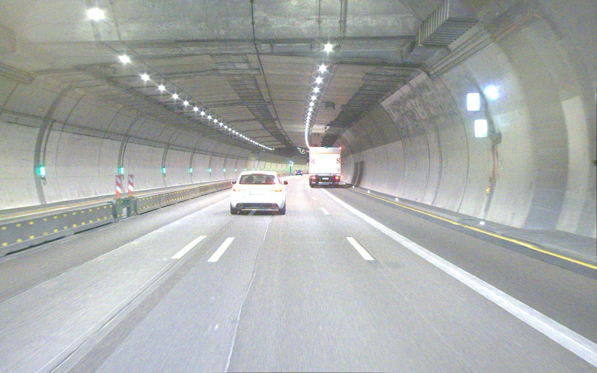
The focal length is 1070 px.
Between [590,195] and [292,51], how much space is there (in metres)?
14.1

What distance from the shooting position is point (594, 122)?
2317cm

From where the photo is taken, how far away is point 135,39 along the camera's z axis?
30998mm

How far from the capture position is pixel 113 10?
29.8m

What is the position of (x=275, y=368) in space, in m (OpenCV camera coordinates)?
(-0.16, 1.43, 8.23)

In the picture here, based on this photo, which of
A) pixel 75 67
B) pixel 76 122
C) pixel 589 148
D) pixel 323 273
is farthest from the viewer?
pixel 76 122

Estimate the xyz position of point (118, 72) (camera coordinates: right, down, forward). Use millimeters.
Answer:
(-6442, -3938, 38479)

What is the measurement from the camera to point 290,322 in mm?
10693

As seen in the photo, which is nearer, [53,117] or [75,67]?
[75,67]

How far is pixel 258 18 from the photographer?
99.3 feet

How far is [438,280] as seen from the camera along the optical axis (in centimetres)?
1477

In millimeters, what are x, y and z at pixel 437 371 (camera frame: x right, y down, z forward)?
(1086, 1444, 8190)

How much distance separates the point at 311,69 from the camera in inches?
1583

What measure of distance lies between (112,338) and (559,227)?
671 inches

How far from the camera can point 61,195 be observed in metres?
43.4

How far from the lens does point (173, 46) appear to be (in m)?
32.8

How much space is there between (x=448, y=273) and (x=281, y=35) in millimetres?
16430

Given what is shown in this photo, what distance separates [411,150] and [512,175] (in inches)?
1019

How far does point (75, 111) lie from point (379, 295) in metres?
33.2

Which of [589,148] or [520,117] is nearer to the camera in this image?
[589,148]

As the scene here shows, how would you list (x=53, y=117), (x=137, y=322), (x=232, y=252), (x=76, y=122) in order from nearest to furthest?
(x=137, y=322) → (x=232, y=252) → (x=53, y=117) → (x=76, y=122)

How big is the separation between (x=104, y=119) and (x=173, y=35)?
20774 mm
